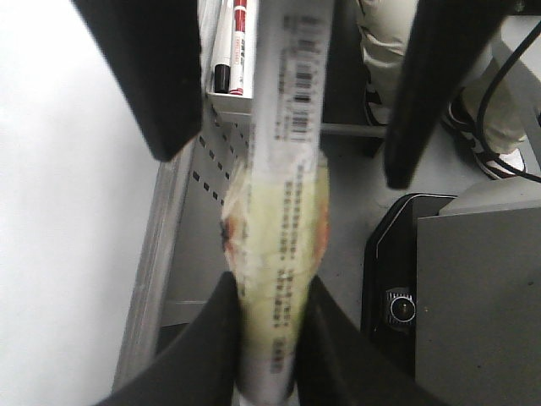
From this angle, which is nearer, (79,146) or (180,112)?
(180,112)

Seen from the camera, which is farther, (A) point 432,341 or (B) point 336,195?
(B) point 336,195

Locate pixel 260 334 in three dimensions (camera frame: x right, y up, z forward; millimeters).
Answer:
(-2, -35, 99)

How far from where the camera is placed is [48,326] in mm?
208

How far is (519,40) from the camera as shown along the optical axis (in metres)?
0.379

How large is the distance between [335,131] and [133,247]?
2.849 feet

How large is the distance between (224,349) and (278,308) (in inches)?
0.90

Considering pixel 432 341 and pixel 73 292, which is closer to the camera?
pixel 73 292

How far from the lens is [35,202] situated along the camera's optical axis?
210mm

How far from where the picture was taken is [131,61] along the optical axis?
82mm

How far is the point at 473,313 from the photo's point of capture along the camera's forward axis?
623mm

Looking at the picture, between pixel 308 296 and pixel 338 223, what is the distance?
979 mm

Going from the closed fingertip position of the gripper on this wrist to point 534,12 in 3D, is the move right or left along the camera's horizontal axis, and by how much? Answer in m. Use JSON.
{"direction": "right", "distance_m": 0.249}

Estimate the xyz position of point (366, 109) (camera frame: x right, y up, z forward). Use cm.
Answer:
(24.2, 19.5, 106.2)

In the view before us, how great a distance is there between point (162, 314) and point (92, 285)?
4.4 cm

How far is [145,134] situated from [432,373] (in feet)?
2.581

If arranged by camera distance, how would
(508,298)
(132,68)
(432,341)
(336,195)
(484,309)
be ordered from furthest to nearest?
(336,195)
(432,341)
(484,309)
(508,298)
(132,68)

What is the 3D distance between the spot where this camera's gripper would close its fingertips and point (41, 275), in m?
0.146

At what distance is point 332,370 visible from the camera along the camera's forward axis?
7.1 centimetres

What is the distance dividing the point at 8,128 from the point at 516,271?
576 mm

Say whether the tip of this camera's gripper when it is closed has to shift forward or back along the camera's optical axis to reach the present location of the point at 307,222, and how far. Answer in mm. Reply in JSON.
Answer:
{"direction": "back", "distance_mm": 21}

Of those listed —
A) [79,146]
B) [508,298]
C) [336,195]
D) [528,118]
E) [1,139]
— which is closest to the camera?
[1,139]

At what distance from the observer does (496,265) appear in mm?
582

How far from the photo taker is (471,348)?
62.2cm

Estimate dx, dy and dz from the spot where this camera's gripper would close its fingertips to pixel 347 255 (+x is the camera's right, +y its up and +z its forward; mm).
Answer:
(189, -138, 921)

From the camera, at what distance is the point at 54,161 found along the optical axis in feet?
0.715

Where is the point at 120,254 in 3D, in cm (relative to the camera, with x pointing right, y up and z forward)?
(-8.5, -3.8, 23.6)
